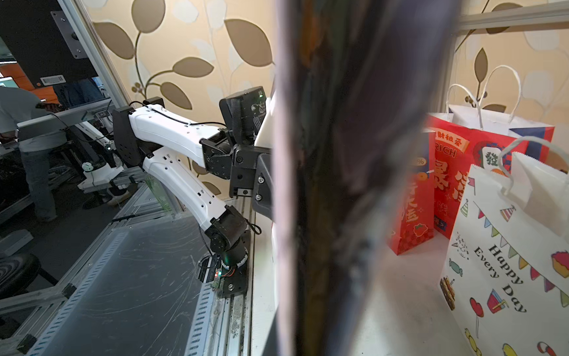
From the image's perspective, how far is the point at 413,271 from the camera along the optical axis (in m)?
0.468

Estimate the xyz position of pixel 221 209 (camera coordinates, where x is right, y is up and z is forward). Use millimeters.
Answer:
(-149, -71, 540)

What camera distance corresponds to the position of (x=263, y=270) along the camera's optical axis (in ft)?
1.860

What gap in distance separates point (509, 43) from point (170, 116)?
0.802 m

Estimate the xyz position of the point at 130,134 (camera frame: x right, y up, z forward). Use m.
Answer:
(-0.301, 0.080, 0.453)

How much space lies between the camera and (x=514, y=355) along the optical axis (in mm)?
248

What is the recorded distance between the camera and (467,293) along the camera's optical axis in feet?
1.028

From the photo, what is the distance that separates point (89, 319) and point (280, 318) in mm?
735

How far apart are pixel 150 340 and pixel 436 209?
2.320 ft

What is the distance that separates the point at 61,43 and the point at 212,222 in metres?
0.733

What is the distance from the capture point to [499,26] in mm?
513

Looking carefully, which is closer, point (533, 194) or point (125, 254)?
point (533, 194)

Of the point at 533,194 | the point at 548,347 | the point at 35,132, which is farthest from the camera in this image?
the point at 35,132

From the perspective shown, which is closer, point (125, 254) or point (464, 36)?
point (464, 36)

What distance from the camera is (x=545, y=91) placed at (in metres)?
0.456

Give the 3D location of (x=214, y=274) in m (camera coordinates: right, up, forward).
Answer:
(-0.179, -0.235, 0.583)

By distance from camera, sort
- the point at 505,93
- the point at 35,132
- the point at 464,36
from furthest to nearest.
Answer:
the point at 35,132 → the point at 464,36 → the point at 505,93

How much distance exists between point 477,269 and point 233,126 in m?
0.391

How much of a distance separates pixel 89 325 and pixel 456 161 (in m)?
0.908

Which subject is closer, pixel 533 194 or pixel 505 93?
pixel 533 194

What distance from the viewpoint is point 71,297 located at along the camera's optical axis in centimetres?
64.2

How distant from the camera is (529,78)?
48.6 cm

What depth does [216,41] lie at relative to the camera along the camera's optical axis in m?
0.661
